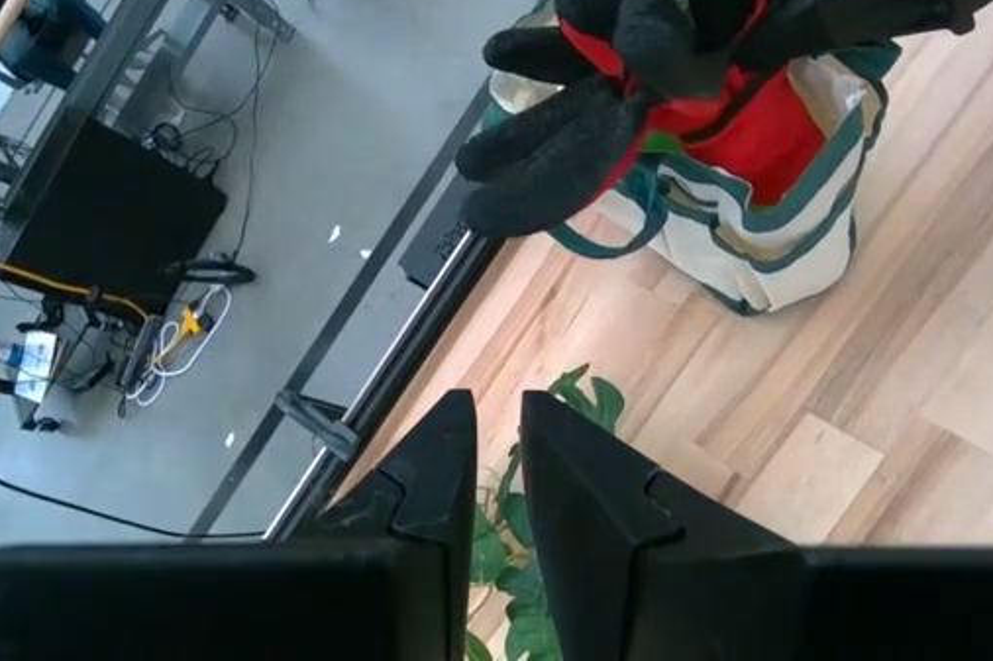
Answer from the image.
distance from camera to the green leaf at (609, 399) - 329 millimeters.
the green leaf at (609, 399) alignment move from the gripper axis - Right by 75 millimeters and down by 98 millimeters.
